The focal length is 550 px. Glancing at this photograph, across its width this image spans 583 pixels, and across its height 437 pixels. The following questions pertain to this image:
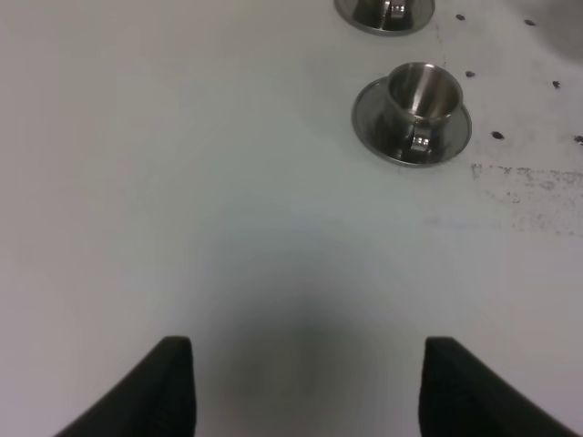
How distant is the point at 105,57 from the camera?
1.674 ft

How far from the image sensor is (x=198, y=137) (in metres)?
0.464

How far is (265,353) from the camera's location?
36.1cm

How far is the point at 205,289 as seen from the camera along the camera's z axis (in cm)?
38.4

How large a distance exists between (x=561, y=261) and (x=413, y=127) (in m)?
0.152

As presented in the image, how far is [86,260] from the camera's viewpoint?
15.34 inches

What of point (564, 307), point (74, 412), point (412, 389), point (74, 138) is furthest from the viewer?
point (74, 138)

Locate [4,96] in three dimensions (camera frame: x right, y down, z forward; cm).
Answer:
(-24.8, -10.7, 47.3)

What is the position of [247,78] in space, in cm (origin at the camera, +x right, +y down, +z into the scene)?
(-4.5, -13.2, 51.1)

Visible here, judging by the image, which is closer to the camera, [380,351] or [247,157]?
[380,351]

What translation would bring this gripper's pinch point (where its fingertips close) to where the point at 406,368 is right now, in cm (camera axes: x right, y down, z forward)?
(6.8, 6.5, 23.8)

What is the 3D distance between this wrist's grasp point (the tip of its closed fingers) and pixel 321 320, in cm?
25.7

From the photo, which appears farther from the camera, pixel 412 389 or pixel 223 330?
pixel 223 330

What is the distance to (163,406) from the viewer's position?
0.089 meters

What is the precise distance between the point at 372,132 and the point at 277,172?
9.0cm

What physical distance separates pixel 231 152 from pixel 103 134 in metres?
0.106

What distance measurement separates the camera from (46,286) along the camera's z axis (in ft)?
1.234

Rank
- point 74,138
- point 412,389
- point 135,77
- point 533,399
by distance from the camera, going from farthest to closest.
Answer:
point 135,77
point 74,138
point 533,399
point 412,389

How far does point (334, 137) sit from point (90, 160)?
20.1 cm

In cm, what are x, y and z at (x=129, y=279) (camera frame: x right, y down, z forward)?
(-11.5, 4.0, 38.3)

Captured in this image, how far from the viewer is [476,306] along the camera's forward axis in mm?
394

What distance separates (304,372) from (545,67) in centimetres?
40.0

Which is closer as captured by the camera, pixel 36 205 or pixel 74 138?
pixel 36 205

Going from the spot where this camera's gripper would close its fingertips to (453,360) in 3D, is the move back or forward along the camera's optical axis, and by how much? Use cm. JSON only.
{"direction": "back", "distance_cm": 1.8}

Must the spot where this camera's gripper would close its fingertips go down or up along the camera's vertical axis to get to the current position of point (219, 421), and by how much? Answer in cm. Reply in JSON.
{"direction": "down", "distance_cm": 9.0}

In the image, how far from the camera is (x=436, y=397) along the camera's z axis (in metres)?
0.100

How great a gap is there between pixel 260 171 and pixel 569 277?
24.9cm
